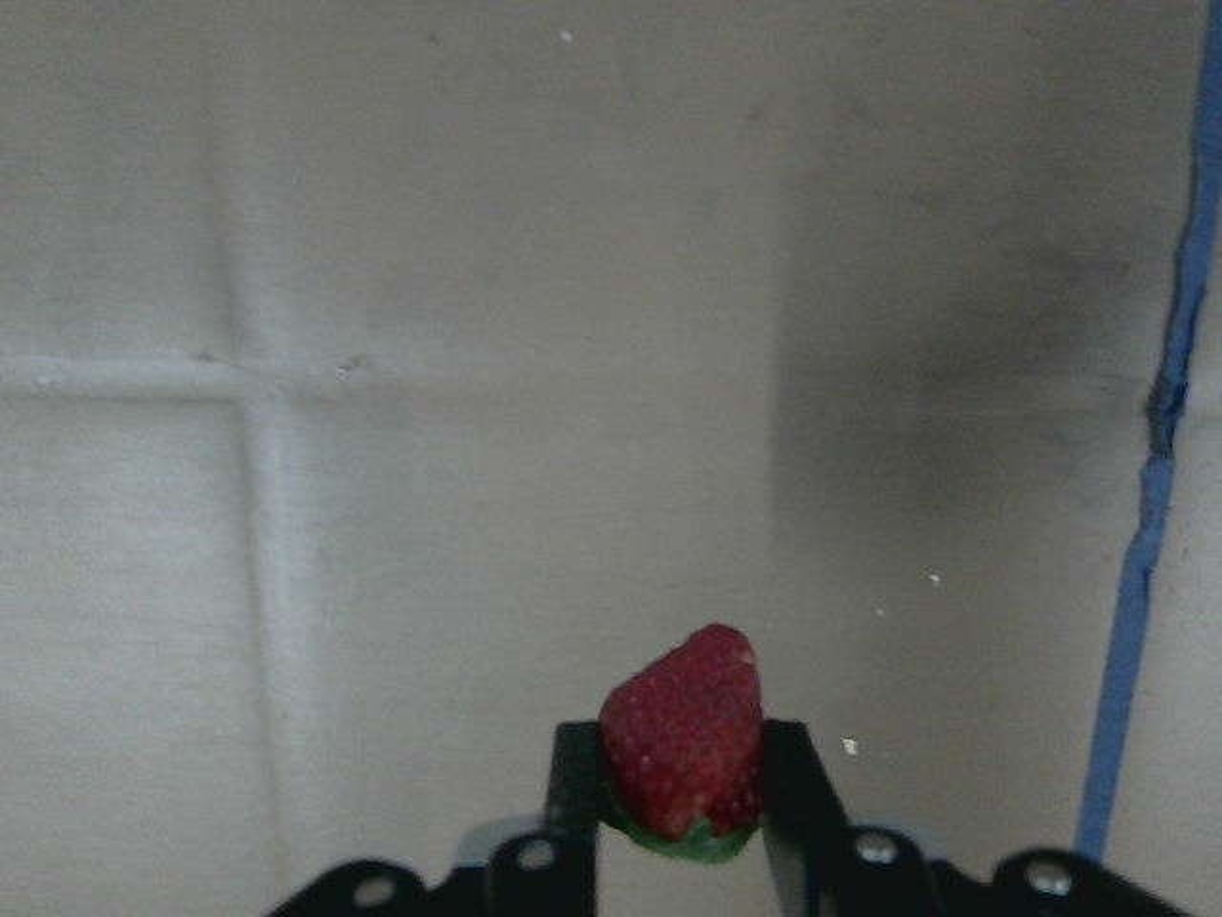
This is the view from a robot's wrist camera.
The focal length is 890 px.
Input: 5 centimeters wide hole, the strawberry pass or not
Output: Yep.
